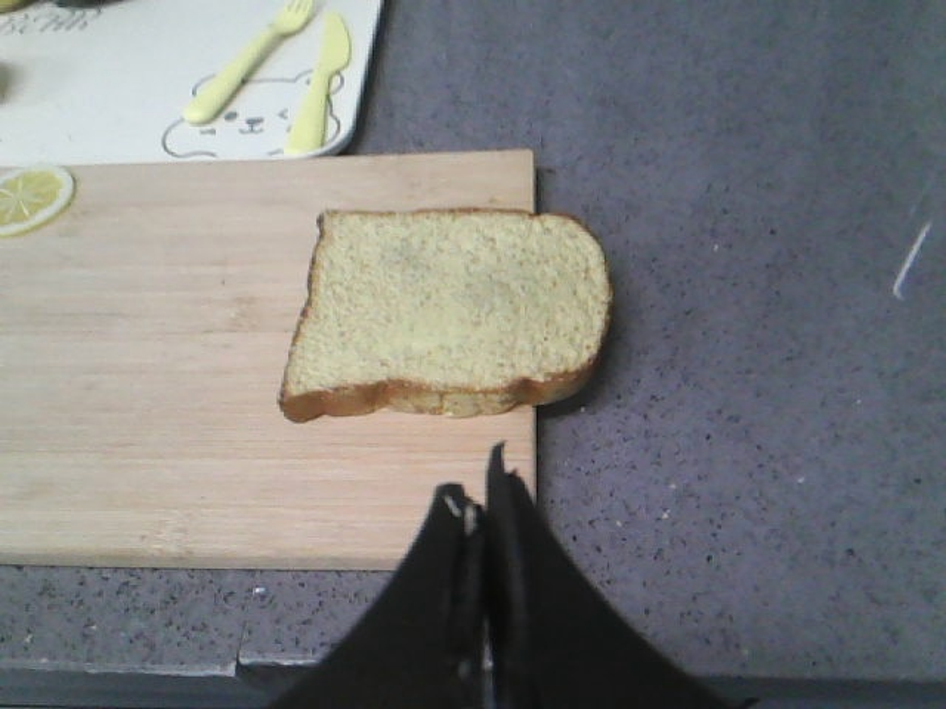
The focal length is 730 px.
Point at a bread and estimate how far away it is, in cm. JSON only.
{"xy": [461, 310], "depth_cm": 32.6}
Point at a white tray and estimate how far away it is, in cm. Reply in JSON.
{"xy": [99, 80], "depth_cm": 51.5}
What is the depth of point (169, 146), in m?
0.462
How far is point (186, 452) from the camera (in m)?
0.312
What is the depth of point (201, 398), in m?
0.329
